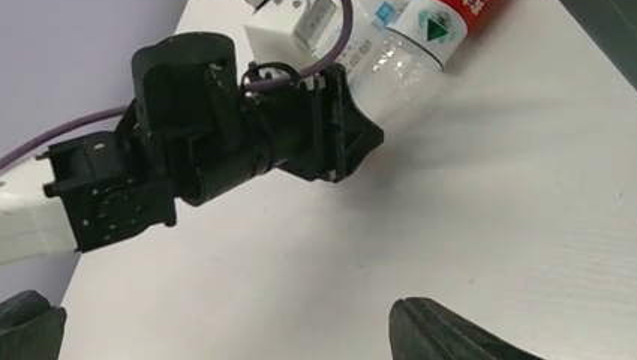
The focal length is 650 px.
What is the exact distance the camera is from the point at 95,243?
0.45 metres

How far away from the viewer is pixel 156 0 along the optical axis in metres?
1.04

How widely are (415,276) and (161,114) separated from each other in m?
0.24

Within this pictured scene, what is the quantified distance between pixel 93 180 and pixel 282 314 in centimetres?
24.9

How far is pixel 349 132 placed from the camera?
1.808 ft

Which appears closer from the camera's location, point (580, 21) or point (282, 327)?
point (580, 21)

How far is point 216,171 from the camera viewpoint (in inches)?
18.54

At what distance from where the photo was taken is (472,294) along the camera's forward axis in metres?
0.50

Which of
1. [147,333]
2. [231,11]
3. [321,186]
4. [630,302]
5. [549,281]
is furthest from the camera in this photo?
[231,11]

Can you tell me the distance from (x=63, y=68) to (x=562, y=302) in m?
0.75

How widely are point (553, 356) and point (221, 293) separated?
0.35 metres

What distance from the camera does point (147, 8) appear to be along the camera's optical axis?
40.27 inches

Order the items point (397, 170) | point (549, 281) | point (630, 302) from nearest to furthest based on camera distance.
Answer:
point (630, 302) < point (549, 281) < point (397, 170)

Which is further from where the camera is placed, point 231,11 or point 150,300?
point 231,11

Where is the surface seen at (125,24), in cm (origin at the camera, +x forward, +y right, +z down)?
(99.2, -30.2, -24.2)

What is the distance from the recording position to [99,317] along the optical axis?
2.638ft

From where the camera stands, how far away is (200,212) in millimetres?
763

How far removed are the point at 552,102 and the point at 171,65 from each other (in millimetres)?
296

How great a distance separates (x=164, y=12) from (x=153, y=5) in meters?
0.02

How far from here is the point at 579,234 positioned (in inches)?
18.41

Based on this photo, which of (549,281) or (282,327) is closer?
(549,281)

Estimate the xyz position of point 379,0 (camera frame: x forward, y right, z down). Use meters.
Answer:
(0.625, 0.055, -0.167)

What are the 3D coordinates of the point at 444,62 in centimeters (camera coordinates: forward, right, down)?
(57.1, 10.4, -9.9)
